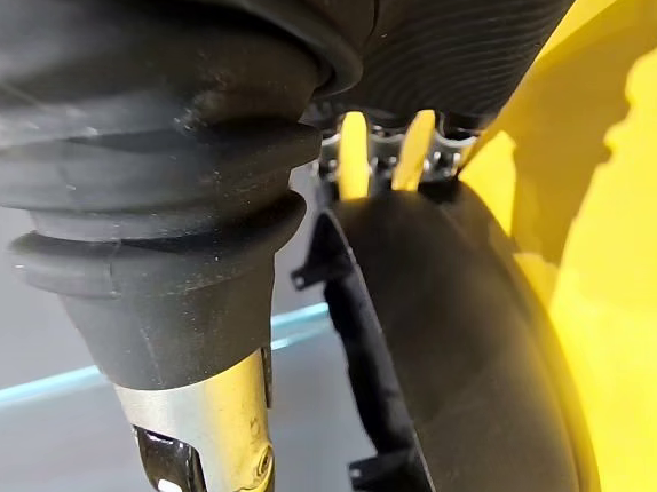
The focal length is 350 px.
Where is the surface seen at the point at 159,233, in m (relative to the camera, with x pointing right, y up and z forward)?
(-0.027, 0.002, 0.055)

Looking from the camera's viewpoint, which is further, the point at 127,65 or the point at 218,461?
the point at 218,461

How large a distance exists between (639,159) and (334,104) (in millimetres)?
128

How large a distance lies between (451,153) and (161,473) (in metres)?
0.141

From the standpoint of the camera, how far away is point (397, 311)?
0.382 ft

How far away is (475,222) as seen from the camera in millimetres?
151

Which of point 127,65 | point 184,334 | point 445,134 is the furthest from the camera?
point 445,134

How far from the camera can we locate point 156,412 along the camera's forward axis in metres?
0.073

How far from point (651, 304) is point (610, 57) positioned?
0.102m

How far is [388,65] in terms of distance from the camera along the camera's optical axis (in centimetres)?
7.5

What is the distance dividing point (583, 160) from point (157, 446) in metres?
0.189

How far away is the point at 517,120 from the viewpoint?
177 mm

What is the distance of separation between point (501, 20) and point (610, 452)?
0.198m

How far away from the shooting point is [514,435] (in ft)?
0.359

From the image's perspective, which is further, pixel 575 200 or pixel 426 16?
pixel 575 200

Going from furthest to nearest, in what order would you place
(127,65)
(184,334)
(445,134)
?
1. (445,134)
2. (184,334)
3. (127,65)

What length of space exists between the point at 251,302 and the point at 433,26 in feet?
0.204

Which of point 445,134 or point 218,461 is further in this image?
point 445,134

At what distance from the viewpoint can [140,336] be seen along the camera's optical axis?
62 millimetres

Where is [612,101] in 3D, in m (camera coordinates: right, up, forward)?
(0.116, 0.059, 0.140)

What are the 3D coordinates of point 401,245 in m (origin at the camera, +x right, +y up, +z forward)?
(0.028, 0.000, 0.130)

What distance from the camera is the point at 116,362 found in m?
0.065

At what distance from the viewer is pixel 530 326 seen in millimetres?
141
